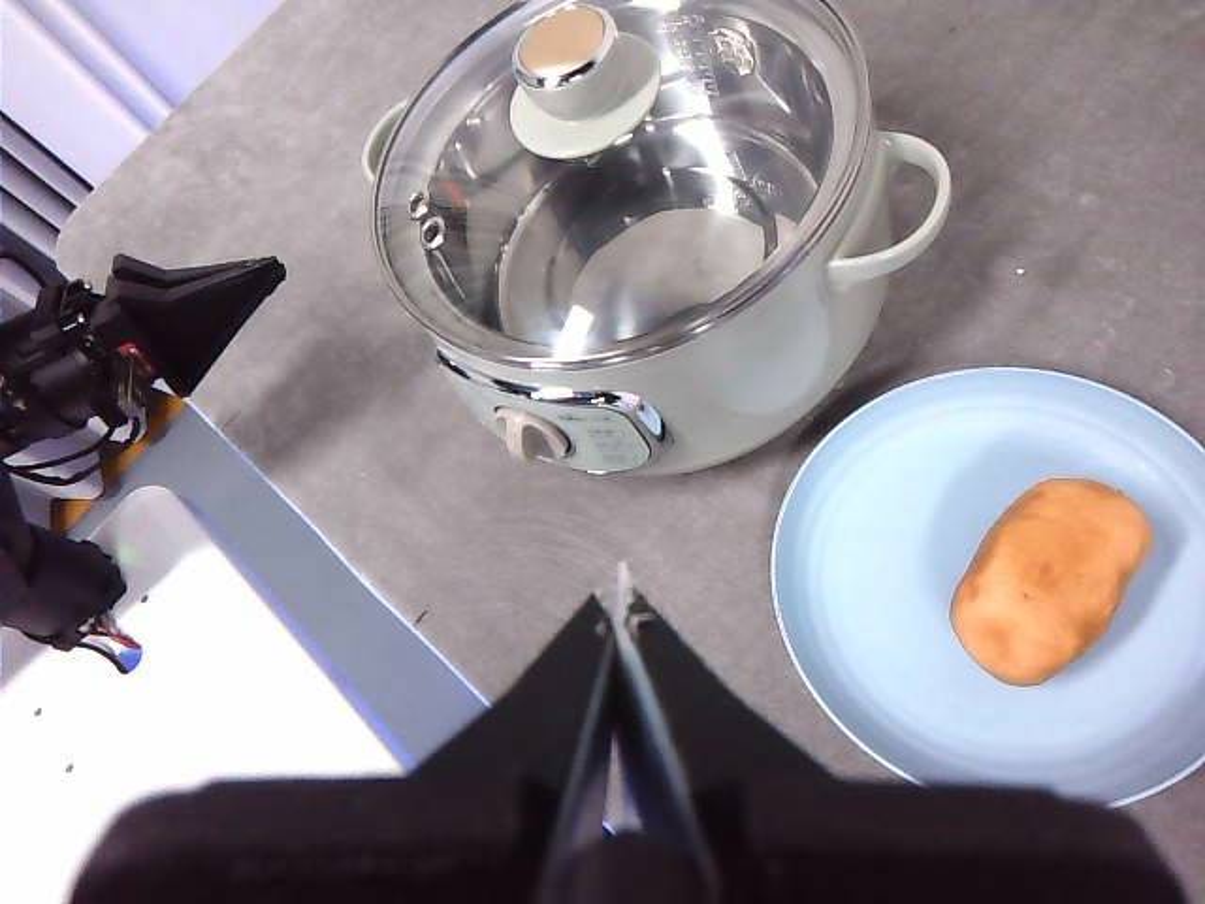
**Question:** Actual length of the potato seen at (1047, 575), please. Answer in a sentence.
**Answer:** The span of the potato seen at (1047, 575) along its longest direction is 0.089 m.

